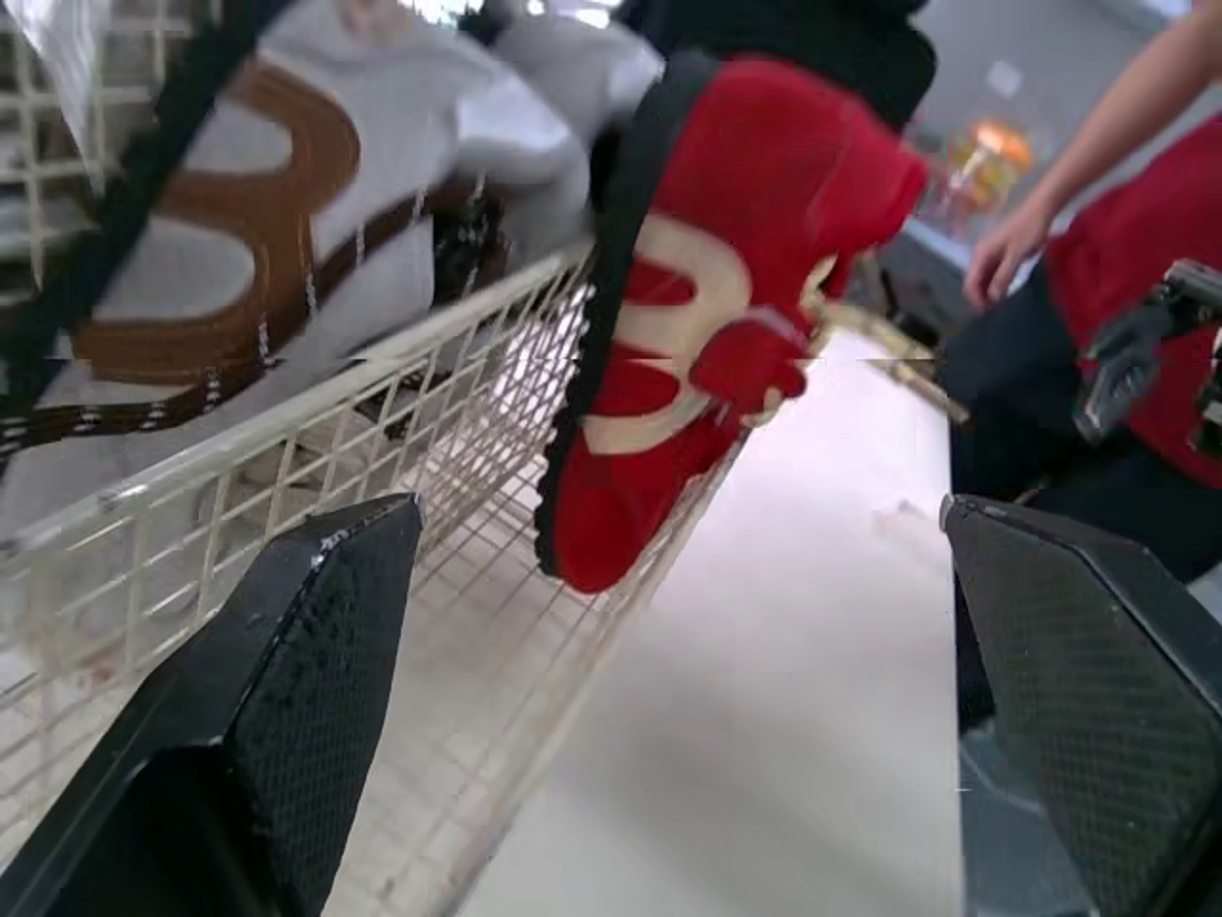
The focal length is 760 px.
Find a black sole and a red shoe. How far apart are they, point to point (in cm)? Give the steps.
Black sole: pixel (646, 144), depth ≈ 17.6 cm
Red shoe: pixel (757, 172), depth ≈ 17.5 cm
Gap across the image ≈ 2.7 cm
Depth gap = 17.6 - 17.5 = 0.1 cm
Straight-line distance = √(gap across the image² + depth gap²) = √(2.7² + 0.1²) = 2.7 cm
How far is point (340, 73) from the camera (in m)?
0.140
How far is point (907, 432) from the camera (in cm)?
60.4
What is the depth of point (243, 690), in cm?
5.8
